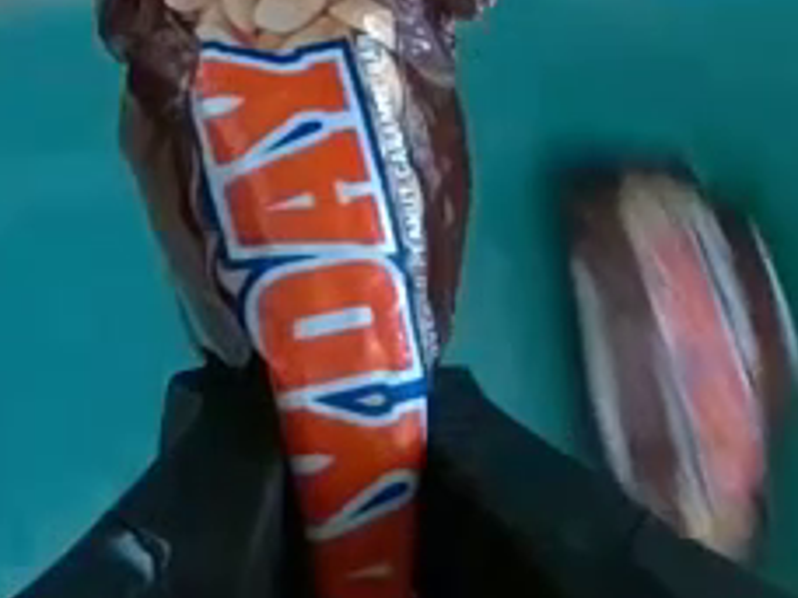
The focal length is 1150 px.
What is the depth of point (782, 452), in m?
0.24
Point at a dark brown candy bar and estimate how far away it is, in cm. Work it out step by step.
Position in the image: (684, 312)
Opposite edges: (590, 378), (794, 348)
Apparent size = √((794 - 590)² + (378 - 348)²) = 206 px
Physical size ≈ 4.2 cm
Distance from the camera = focal length × physical size / apparent size = 1150 × 4.2 / 206 = 23.4 cm
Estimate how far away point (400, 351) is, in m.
0.09
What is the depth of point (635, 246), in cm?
23.0
